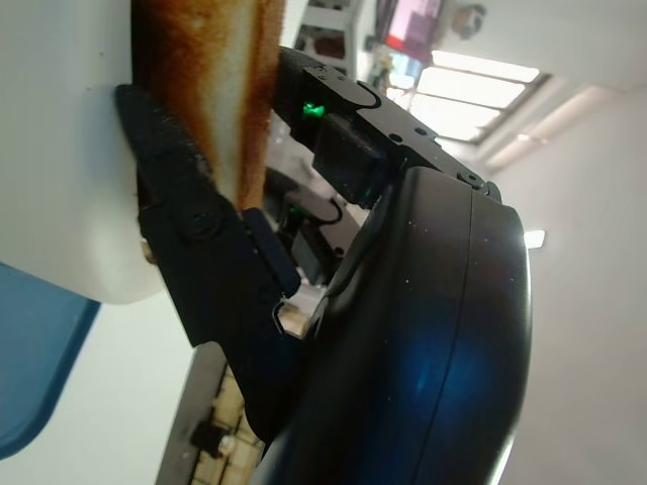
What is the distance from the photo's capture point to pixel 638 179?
2.260 meters

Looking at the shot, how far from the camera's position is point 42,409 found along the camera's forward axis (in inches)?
10.63

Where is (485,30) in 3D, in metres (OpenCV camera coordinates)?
(1.594, -1.906, 2.765)

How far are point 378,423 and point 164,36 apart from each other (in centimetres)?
11.3

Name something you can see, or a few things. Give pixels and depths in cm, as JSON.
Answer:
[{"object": "toast", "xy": [207, 90], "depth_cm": 9.6}]

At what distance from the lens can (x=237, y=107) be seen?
101mm

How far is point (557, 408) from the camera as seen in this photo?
220.0cm

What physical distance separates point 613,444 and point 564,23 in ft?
10.316

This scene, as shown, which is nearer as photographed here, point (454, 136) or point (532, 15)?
point (532, 15)

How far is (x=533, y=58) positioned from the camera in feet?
9.043

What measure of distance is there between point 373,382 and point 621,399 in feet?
9.415

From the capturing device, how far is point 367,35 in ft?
4.301

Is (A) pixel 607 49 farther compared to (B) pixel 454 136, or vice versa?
(B) pixel 454 136

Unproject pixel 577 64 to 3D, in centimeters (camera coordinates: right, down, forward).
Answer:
(234.5, -153.4, 261.3)

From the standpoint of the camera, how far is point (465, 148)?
14.185ft

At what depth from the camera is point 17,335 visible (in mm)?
238

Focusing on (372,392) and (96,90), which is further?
(96,90)

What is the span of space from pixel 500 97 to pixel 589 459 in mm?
3466
